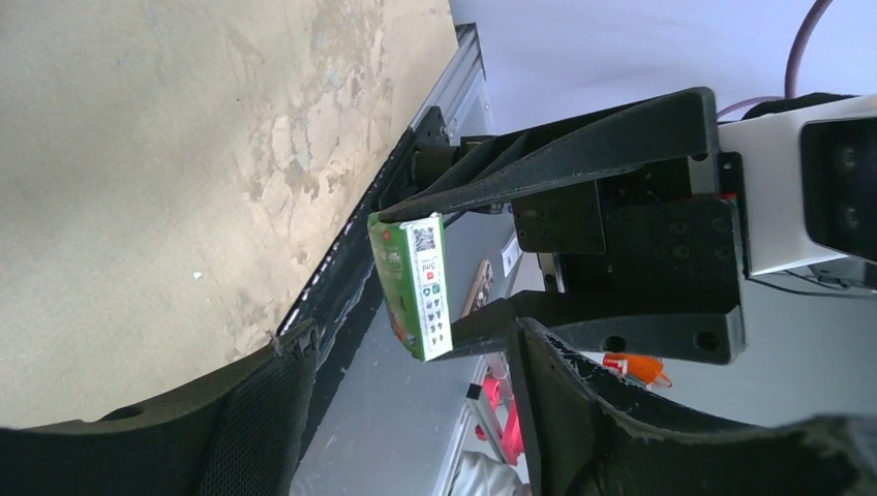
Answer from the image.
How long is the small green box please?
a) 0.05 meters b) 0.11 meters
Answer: a
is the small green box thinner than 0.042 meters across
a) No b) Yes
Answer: b
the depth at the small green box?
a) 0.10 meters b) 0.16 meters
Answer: b
